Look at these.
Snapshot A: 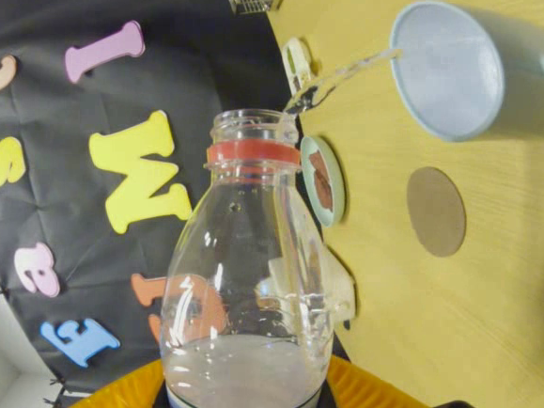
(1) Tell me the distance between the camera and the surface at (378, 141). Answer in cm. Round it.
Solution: Seen from the camera, the surface at (378, 141) lies at a depth of 38cm.
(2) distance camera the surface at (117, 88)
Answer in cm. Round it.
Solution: The distance between the lens and the surface at (117, 88) is 78cm.
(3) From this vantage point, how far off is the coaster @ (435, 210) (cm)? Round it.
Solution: The distance from the camera to the coaster @ (435, 210) is 28cm.
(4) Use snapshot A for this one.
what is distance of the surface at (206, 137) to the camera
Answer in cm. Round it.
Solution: The surface at (206, 137) is at a depth of 81cm.
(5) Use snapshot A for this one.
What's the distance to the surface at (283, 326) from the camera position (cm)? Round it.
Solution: Relative to the camera, the surface at (283, 326) sits at a depth of 9cm.
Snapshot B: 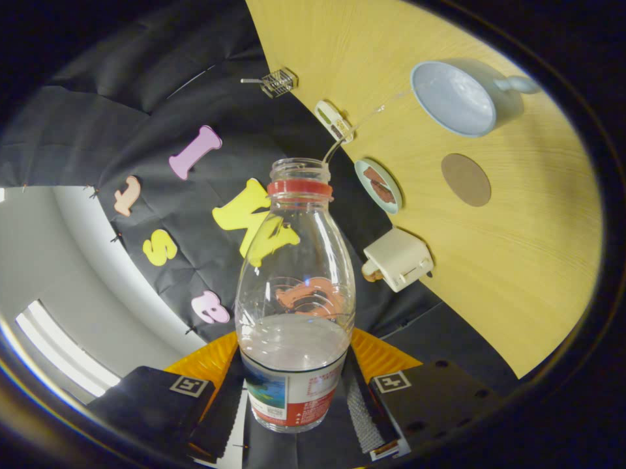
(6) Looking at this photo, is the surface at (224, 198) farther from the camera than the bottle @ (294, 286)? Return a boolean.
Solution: true
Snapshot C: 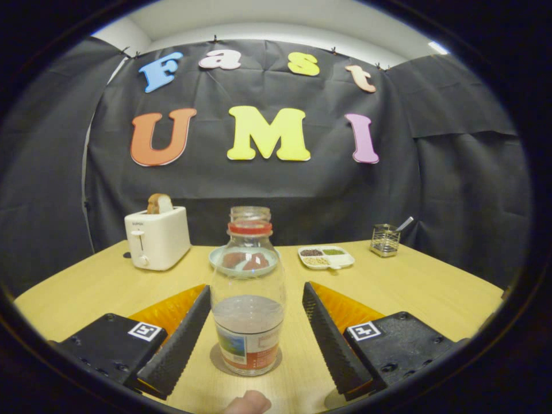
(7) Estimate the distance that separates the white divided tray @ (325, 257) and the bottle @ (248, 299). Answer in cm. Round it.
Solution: The direct distance between the white divided tray @ (325, 257) and the bottle @ (248, 299) works out to 45cm.
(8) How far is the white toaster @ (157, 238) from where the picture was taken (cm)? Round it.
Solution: The z-distance from the camera to the white toaster @ (157, 238) is 37cm.
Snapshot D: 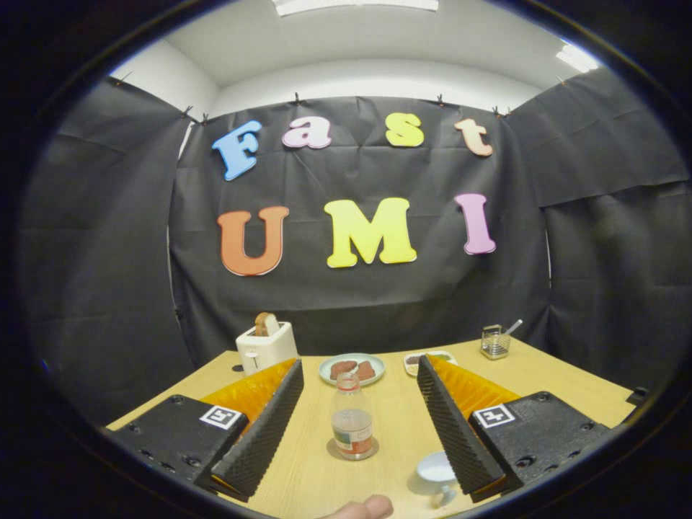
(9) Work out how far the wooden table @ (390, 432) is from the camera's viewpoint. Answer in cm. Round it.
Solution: The wooden table @ (390, 432) lies at roughly 33cm from the camera.
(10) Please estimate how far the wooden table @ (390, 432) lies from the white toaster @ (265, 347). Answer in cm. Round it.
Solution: The direct distance between the wooden table @ (390, 432) and the white toaster @ (265, 347) works out to 38cm.
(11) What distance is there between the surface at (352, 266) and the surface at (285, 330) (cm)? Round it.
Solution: distance from the surface at (352, 266) to the surface at (285, 330) is roughly 37cm
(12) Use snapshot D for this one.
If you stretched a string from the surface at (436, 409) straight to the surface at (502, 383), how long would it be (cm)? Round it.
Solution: A straight line from the surface at (436, 409) to the surface at (502, 383) would be 55cm long.
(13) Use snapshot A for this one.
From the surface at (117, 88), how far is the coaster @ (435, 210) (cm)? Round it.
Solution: The 3D distance between the surface at (117, 88) and the coaster @ (435, 210) comes to 89cm.
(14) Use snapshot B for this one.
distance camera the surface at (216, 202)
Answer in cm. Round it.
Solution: The surface at (216, 202) is at a depth of 87cm.
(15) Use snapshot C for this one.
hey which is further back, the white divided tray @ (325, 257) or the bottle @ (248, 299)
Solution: Of the white divided tray @ (325, 257) and the bottle @ (248, 299), the one with the larger depth is the white divided tray.
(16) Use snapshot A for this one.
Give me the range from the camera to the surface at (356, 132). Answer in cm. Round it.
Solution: The distance between the camera and the surface at (356, 132) comes out to 45cm.
